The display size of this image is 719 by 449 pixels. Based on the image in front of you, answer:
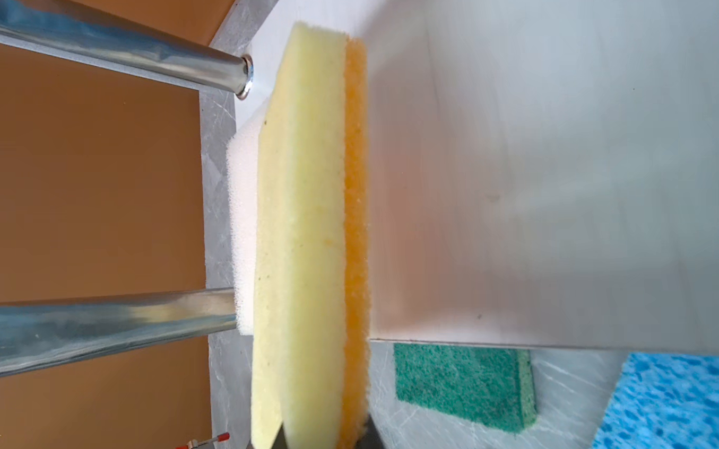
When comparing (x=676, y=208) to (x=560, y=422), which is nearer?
(x=676, y=208)

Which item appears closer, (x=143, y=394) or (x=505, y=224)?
(x=505, y=224)

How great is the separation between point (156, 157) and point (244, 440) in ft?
1.339

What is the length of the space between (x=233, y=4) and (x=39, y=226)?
0.386 m

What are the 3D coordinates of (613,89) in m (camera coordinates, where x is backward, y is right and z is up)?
(-0.097, 0.064, 0.032)

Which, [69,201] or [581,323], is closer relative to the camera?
[581,323]

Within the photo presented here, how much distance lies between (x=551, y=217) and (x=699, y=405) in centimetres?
7.6

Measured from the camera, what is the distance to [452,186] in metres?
0.131

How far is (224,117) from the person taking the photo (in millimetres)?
471

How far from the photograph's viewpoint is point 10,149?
427mm

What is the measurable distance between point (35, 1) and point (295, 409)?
9.78 inches

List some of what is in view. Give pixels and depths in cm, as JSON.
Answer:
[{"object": "yellow sponge", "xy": [303, 248], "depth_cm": 8.0}]

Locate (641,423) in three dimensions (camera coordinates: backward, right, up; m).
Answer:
(-0.131, 0.095, -0.064)

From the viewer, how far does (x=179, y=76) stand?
0.766 ft

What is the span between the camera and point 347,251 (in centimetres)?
8.4

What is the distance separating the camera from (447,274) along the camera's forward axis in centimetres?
13.2

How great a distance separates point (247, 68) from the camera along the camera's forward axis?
0.847ft

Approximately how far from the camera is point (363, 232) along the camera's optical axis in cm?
8.7
